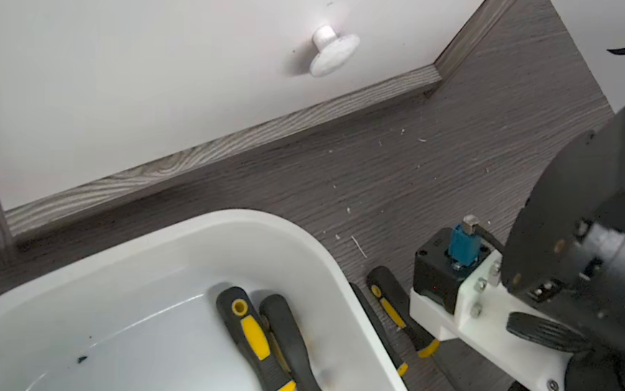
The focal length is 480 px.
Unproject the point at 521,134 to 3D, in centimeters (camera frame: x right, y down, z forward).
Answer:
(18.9, -5.0, 42.5)

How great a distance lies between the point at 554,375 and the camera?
7.73 inches

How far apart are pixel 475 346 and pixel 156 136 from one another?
0.178 m

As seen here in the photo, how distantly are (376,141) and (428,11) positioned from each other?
0.301ft

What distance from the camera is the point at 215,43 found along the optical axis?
0.200 meters

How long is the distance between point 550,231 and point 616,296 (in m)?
0.025

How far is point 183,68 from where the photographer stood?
204 millimetres

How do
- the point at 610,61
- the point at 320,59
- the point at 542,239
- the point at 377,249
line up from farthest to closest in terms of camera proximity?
1. the point at 610,61
2. the point at 377,249
3. the point at 320,59
4. the point at 542,239

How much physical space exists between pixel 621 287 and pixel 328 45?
16.2 centimetres

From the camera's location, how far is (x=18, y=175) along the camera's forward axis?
0.670ft

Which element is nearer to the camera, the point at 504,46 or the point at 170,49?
the point at 170,49

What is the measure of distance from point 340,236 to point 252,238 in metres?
0.093

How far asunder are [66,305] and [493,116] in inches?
13.95

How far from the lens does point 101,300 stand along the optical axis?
0.694ft

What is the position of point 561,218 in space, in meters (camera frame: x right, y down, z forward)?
(0.069, 0.006, 0.127)

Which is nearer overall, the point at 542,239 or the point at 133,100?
the point at 542,239

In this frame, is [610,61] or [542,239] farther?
[610,61]

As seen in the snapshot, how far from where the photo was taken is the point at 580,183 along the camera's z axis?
0.124 meters

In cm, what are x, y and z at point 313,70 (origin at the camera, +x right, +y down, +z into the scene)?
(0.2, -5.4, 24.3)

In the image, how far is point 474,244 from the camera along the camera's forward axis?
233 mm

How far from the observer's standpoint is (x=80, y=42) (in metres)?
0.161

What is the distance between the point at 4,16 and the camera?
0.454ft

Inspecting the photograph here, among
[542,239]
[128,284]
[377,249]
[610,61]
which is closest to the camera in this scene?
[542,239]
